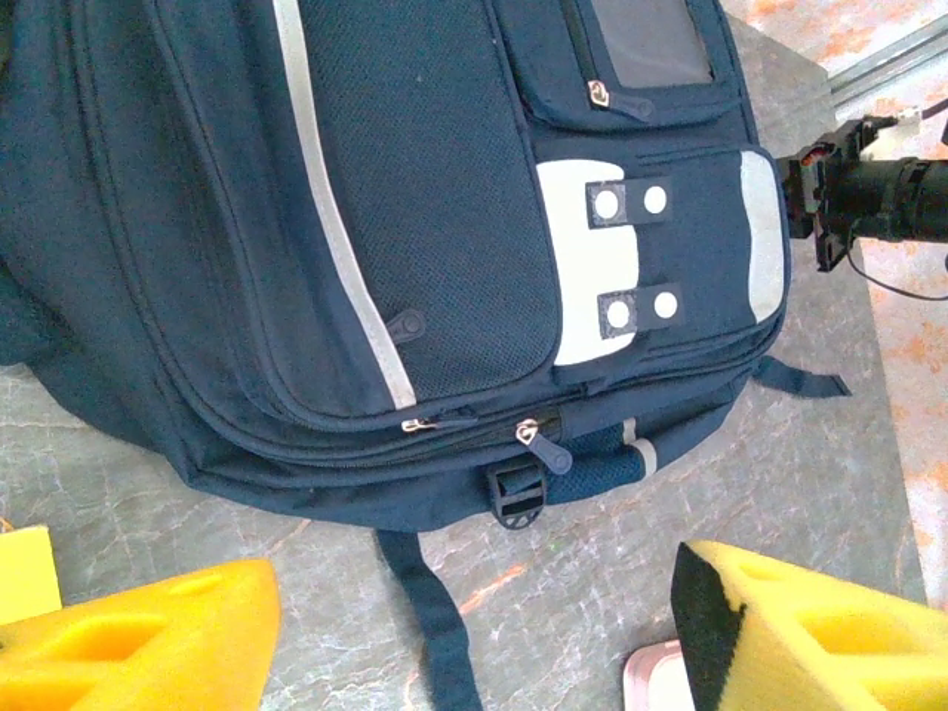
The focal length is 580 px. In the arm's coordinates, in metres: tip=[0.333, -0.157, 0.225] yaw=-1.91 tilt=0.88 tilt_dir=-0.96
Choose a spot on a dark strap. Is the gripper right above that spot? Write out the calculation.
Dark strap: pixel (439, 618)
Where the gripper would land: (214, 521)
Offset right in the image ≈ 0.115 m
Offset up in the image ≈ -0.054 m
Image right, in the arm's axes = (cos(yaw), sin(yaw)) = (cos(-1.91), sin(-1.91)) = (-0.333, -0.943)
Image up, in the arm's axes = (-sin(yaw), cos(yaw)) = (0.943, -0.333)
Move = offset right × image right + offset up × image up = 0.115 × (-0.333, -0.943) + (-0.054) × (0.943, -0.333) = (-0.089, -0.090) m
New position = tip + move = (0.333, -0.157) + (-0.089, -0.090) = (0.244, -0.247) m
Length of the move = √((-0.089)² + (-0.090)²) = 0.127 m
Lined up (within 0.02 m)? 0.127 ≥ 0.02, so no
